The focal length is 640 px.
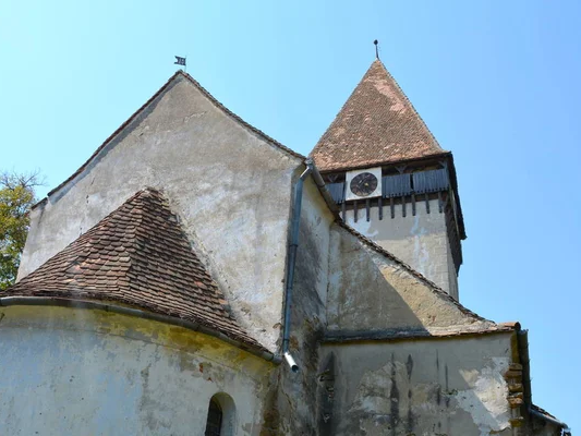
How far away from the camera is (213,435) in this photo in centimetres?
827

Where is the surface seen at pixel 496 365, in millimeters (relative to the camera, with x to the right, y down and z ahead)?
(3172, 2275, 9945)

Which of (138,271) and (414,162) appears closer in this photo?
(138,271)

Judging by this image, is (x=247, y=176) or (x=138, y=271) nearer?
(x=138, y=271)

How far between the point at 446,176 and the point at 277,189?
38.8 feet

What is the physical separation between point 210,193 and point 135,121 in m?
2.69

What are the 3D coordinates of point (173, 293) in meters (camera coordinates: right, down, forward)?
(-1.60, 1.04, 8.78)

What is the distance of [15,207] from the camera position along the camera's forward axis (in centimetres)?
2372

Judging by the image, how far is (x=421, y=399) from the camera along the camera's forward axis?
33.3ft

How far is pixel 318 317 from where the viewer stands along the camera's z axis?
11.0 meters

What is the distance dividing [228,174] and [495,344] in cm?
514

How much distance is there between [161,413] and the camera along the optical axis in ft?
25.2

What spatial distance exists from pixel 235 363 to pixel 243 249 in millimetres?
2136

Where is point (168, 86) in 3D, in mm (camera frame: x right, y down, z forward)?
(-2422, -2606, 12670)

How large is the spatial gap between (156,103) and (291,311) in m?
5.28

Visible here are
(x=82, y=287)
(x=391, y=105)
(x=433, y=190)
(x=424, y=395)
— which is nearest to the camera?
(x=82, y=287)

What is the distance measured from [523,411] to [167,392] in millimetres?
5576

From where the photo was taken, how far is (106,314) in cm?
781

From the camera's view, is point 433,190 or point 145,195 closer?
point 145,195

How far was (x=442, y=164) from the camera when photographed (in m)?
21.3

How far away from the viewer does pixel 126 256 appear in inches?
350

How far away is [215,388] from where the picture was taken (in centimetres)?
828

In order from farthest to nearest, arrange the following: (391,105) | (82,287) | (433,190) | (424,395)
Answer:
(391,105)
(433,190)
(424,395)
(82,287)
